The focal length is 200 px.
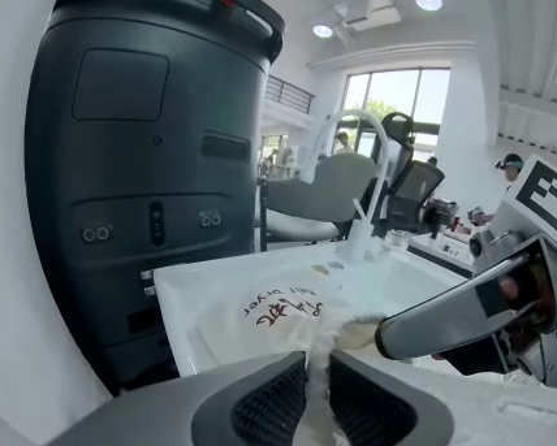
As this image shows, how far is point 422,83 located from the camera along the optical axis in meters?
3.784

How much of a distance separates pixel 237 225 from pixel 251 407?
0.476m

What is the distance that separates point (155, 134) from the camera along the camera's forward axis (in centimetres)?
33.3

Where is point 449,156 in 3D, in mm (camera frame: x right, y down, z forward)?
(3549, -1580, 3189)

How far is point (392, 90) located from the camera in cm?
452.8

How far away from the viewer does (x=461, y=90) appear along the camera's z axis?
2.785 meters

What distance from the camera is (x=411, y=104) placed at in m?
4.102

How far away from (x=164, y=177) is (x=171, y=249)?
147mm

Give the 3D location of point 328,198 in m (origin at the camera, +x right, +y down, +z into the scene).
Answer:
(0.184, -0.095, 0.719)

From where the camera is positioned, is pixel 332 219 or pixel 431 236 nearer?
pixel 332 219

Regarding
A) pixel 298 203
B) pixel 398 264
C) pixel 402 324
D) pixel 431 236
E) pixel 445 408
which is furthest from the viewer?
pixel 431 236

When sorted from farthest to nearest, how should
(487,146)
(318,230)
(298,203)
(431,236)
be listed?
(487,146) > (431,236) > (318,230) > (298,203)

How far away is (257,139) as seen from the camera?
0.507 meters

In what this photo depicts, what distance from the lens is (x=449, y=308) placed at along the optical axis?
0.238 feet

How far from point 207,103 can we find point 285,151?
5.887m

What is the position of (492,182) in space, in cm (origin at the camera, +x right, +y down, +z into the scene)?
(402.8, -97.3, 244.9)

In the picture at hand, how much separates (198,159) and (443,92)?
5.845 m

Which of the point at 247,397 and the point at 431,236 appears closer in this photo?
the point at 247,397

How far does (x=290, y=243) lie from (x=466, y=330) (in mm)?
816

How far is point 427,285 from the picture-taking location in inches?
17.14

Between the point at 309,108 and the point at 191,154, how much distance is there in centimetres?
744.5

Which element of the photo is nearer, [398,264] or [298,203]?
[398,264]

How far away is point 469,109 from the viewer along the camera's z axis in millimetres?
2712
